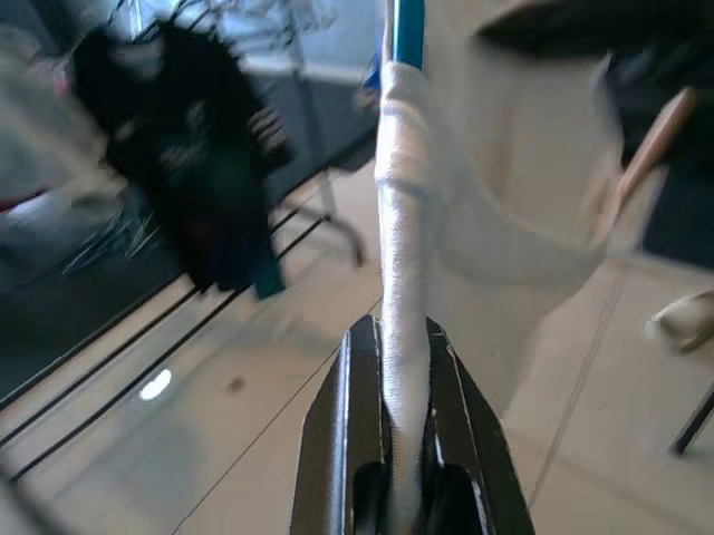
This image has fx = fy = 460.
1. Find the distance between pixel column 340, row 361 and the camera. In inches, please.
3.1 in.
2. Of pixel column 362, row 341 and pixel column 170, row 505, which one is farther from the camera?
Pixel column 170, row 505.
3. Depth estimate for pixel column 678, row 445, please. In inches, please.
35.9 in.
4. depth of pixel column 418, row 305
In inches, please.
3.2 in.
5. How far is pixel column 80, row 186 from where the picture was taken? In inches, please.
31.0 in.
6. What's the distance to pixel column 409, row 217 from the camera position? In inches, please.
3.4 in.
7. Next, the distance between pixel column 418, row 305 and pixel column 362, row 341. In inches, please.
0.5 in.
8. How much distance lies between pixel column 80, row 186 and pixel column 678, row 445, point to point? In inches, please.
49.1 in.
